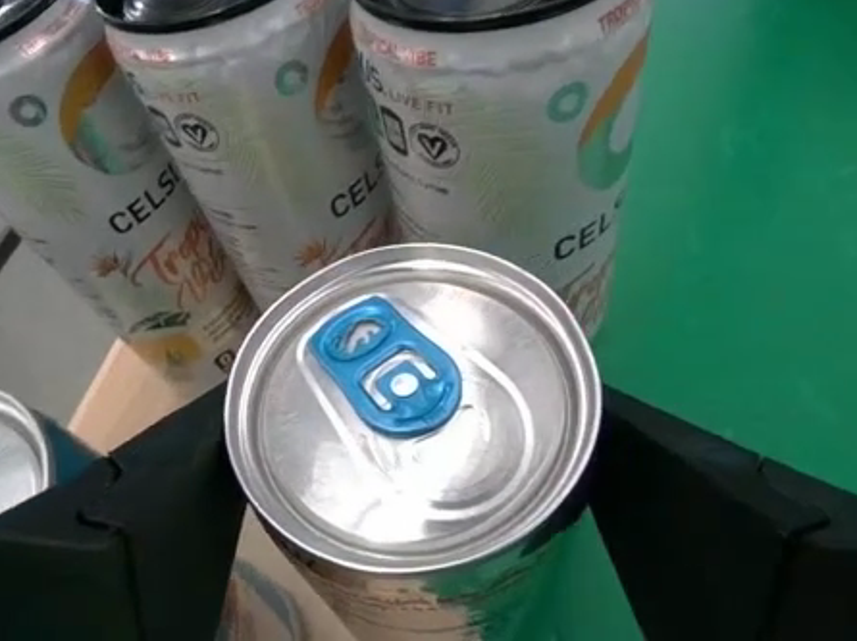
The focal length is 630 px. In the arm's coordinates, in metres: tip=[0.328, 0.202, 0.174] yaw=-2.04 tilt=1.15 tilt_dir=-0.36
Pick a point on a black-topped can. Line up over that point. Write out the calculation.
Black-topped can: at (501, 31)
Where the gripper would land: (413, 410)
Gap right in the picture ≈ 0.027 m
Gap up in the picture ≈ 0.038 m
Picture right, in the arm's axes = (cos(yaw), sin(yaw)) = (cos(-2.04), sin(-2.04)) = (-0.452, -0.892)
Picture up, in the arm's axes = (-sin(yaw), cos(yaw)) = (0.892, -0.452)
Move = gap right · picture right + gap up · picture up = 0.027 · (-0.452, -0.892) + 0.038 · (0.892, -0.452) = (0.022, -0.041) m
Target = tip + move = (0.328, 0.202) + (0.022, -0.041) = (0.350, 0.161) m
Distance to move = √(0.022² + (-0.041)²) = 0.047 m
Lined up before moving (within 0.02 m)? 0.047 ≥ 0.02, so no
